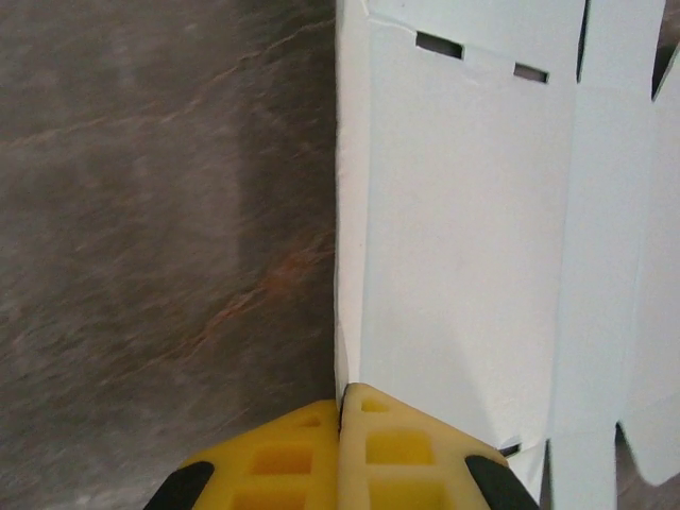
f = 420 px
(1) At what distance from the camera does the spot at column 135, row 472 appear (centimetres)? Tell me briefly.
Solution: It's 10.5 cm away.
(2) At what distance from the camera does the spot at column 425, row 386 appear (centimetres)? Tell me briefly.
Solution: It's 14.2 cm away.
(3) At what distance from the camera does the spot at column 379, row 115 appear (centimetres)? Tell me briefly.
Solution: It's 12.3 cm away.
(4) At what distance from the camera does the spot at column 410, row 45 appear (centimetres)? Tell me briefly.
Solution: It's 12.4 cm away.
(5) At what distance from the camera does the spot at column 82, row 442 appear (centimetres)? Tell me briefly.
Solution: It's 9.9 cm away.
(6) At what distance from the camera does the spot at column 232, row 54 appear (centimetres)? Tell me briefly.
Solution: It's 10.4 cm away.
(7) What distance separates the spot at column 347, row 29 from the camera (centimetres)? Tell me briefly.
Solution: Maybe 11.5 cm.
(8) Can you measure the spot at column 232, row 54 to the spot at column 410, row 45 (centimetres)? Tell me briefly.
Solution: approx 5.4 cm
